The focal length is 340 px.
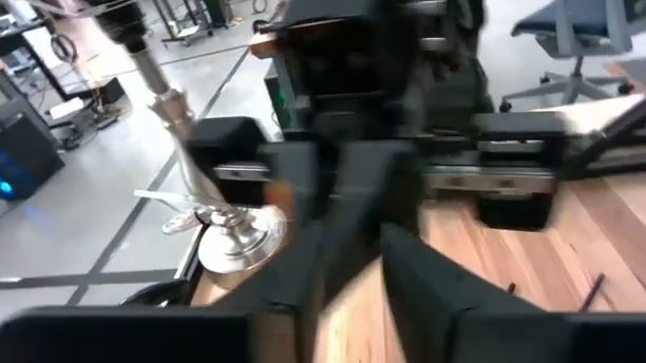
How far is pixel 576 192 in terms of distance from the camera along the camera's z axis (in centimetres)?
43.4

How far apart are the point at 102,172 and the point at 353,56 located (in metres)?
3.077

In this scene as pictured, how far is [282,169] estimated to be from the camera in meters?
0.157

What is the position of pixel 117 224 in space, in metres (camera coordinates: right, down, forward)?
(-1.265, 0.264, 2.089)

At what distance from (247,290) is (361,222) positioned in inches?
2.68

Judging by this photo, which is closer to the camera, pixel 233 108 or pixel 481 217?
pixel 481 217

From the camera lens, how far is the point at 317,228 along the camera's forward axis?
0.101 meters

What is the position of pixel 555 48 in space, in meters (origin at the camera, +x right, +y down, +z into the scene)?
(1.079, -0.619, 1.574)

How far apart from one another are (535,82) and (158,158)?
2687 mm

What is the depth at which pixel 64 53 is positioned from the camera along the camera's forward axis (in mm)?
3814

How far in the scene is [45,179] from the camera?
9.101ft

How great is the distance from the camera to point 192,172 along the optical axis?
378mm

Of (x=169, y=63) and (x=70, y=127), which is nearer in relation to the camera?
(x=70, y=127)

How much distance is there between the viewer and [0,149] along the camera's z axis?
2.456m

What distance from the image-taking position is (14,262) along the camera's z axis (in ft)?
6.680

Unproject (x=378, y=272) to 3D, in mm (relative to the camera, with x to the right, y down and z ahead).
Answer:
(67, 110, 410)

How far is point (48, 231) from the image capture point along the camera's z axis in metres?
2.211

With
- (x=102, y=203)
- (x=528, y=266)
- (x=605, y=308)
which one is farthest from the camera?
(x=102, y=203)

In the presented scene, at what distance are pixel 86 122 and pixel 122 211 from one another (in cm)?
185.9

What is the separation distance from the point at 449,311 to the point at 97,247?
2.341 metres

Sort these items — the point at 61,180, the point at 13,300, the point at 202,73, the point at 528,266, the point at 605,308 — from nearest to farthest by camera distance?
the point at 605,308
the point at 528,266
the point at 13,300
the point at 61,180
the point at 202,73

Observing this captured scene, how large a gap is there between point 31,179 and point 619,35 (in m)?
3.752

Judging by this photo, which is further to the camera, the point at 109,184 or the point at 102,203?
the point at 109,184
